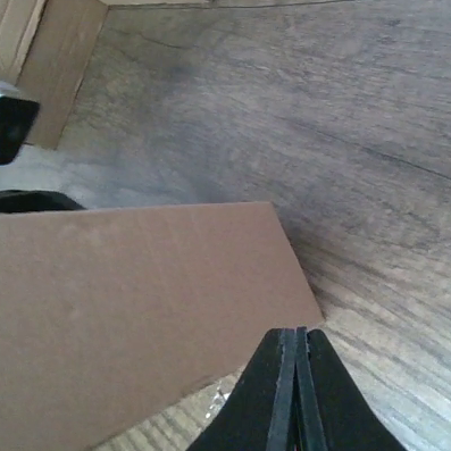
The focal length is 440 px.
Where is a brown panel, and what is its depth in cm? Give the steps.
Pixel: (97, 308)
Edge pixels: (124, 209), (124, 429)
Size in pixels = 429 - 209 = 220 px
Physical size ~ 6.6 cm
Distance = focal length * physical size / size in pixels = 440 * 6.6 / 220 = 13.2 cm
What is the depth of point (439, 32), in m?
0.196
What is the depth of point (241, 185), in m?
0.254
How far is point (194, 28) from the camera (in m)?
0.330
